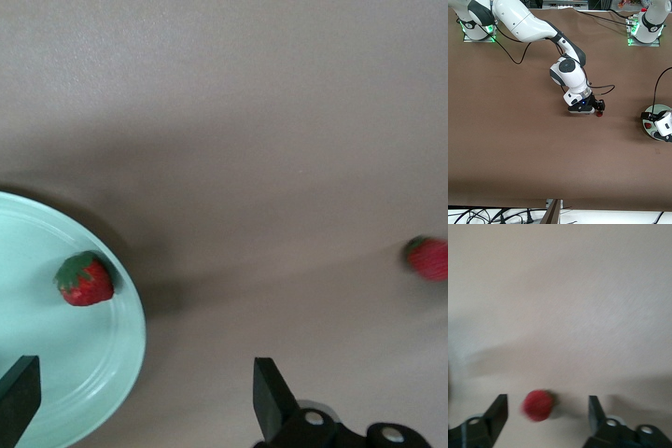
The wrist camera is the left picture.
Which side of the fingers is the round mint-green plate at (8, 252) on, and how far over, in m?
0.092 to the left
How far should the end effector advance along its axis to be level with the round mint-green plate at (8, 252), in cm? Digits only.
6.6
